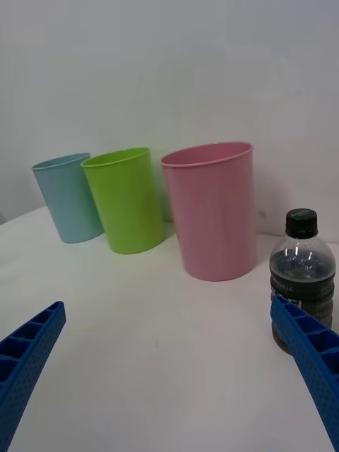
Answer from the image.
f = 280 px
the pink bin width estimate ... 144 mm.
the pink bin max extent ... 265 mm.
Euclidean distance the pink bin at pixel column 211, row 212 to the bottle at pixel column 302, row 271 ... 185 mm.
